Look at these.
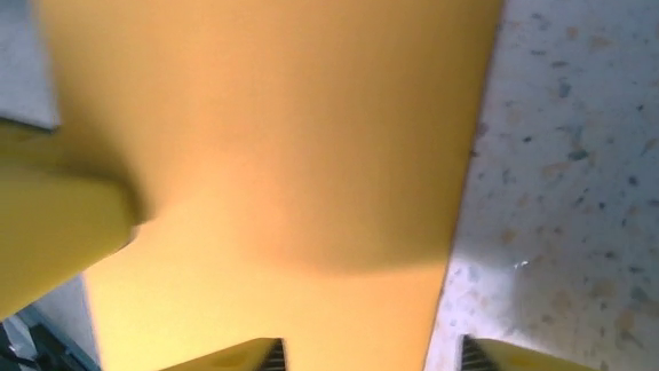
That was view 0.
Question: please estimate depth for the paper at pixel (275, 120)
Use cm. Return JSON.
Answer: {"value_cm": 10.4}

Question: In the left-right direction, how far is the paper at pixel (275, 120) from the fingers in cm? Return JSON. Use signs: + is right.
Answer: {"right_cm": -2.3}

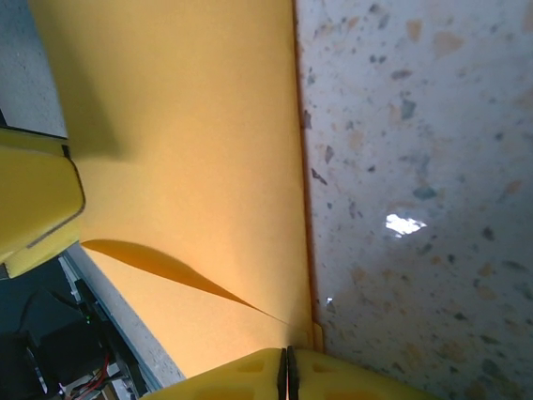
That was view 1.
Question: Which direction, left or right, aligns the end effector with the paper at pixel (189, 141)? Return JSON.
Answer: {"value": "left"}

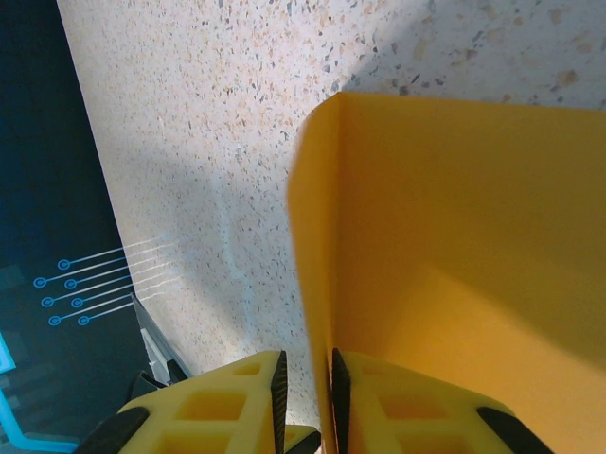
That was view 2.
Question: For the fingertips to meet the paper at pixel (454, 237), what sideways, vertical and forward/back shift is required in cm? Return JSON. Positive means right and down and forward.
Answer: {"right_cm": 4.0, "down_cm": -2.5, "forward_cm": 2.3}

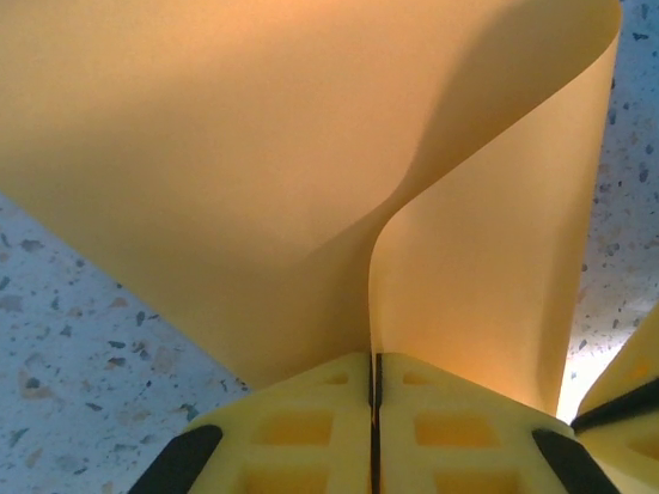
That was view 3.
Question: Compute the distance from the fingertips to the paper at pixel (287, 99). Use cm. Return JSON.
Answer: {"value_cm": 5.6}

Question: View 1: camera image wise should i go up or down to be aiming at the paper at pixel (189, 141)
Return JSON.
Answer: {"value": "up"}

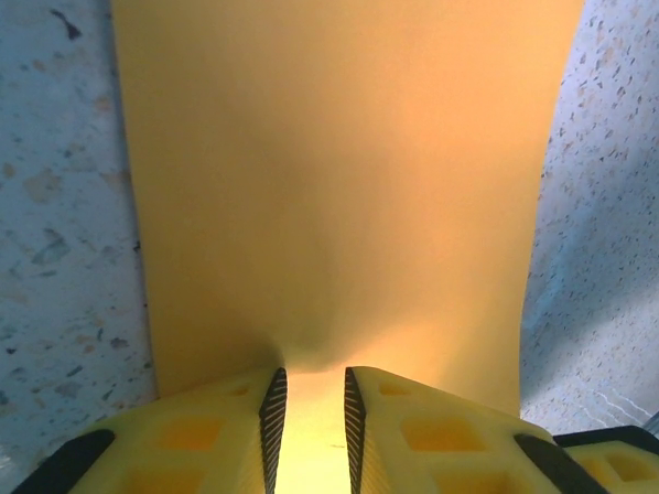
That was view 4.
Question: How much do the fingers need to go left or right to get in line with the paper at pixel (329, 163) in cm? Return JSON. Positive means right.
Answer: {"right_cm": 0.3}

